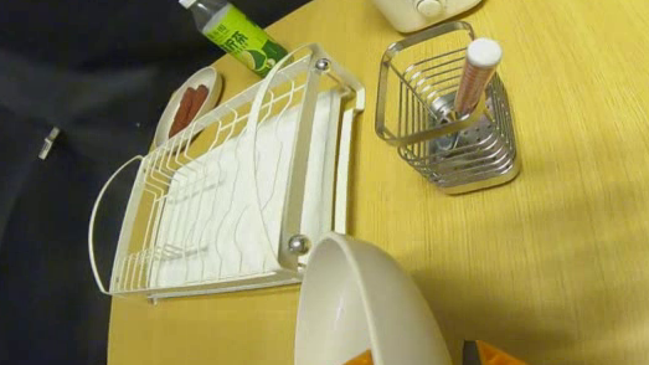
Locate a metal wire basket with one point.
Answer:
[447, 117]

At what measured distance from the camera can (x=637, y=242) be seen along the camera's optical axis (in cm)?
19.7

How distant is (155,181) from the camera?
69.7cm

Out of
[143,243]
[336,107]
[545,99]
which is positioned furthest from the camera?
[143,243]

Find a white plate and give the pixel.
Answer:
(364, 320)

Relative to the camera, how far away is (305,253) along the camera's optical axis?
0.312m

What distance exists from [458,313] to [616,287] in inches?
4.48

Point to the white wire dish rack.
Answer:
(233,184)

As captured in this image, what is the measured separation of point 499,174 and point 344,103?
9.32 inches

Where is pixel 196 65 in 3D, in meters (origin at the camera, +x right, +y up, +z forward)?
(-0.329, 0.320, 0.932)

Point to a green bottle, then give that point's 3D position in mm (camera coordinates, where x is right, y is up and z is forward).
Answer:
(233, 31), at (-140, 238, 530)

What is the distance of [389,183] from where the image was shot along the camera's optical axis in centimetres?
37.3

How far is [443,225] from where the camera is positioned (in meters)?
0.311

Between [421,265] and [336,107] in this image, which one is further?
[336,107]

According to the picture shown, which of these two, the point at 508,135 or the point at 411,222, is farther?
the point at 411,222

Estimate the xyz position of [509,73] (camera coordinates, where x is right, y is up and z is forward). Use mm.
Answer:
(165, 118, 334)

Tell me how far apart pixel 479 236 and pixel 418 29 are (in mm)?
287

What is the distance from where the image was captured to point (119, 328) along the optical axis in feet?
2.319

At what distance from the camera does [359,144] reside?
0.426m

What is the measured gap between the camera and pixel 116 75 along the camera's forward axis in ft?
3.145

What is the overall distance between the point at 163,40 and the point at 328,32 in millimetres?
487
